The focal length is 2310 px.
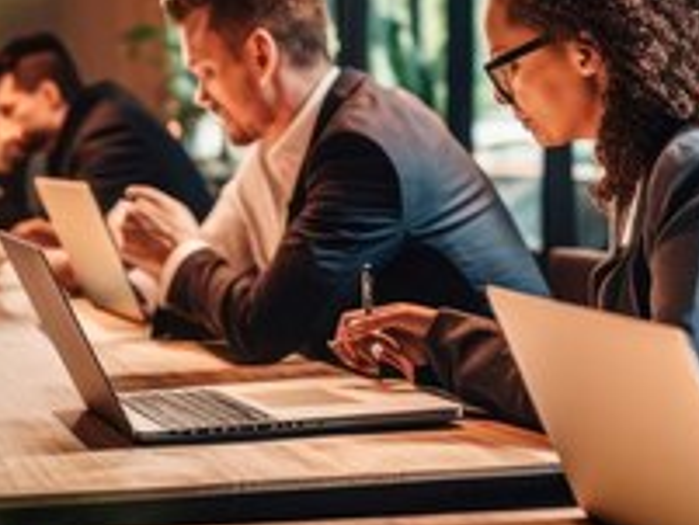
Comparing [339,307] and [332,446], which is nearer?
[332,446]

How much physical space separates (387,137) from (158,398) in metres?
0.82

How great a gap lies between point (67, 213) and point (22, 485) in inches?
88.3

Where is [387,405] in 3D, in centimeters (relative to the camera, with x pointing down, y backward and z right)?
(19, -303, 5)

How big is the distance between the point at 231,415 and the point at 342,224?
85cm

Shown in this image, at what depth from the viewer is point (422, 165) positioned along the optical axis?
12.4 feet

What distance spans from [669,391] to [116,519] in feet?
2.02

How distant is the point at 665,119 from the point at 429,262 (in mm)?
954

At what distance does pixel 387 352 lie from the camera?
325cm

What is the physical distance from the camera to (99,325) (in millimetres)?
4337

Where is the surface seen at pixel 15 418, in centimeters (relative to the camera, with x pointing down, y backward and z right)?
(20, -298, -42)

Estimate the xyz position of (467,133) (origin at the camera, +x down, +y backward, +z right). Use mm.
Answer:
(-488, -8768, 448)

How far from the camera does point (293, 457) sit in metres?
2.67

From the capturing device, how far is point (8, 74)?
23.3ft

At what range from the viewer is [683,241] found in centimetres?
259

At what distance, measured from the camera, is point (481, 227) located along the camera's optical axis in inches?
150

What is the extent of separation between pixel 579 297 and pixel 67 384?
110cm

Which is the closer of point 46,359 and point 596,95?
point 596,95

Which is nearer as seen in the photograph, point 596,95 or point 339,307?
point 596,95

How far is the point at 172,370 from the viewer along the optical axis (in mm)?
3567

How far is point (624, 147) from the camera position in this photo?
2.90 meters
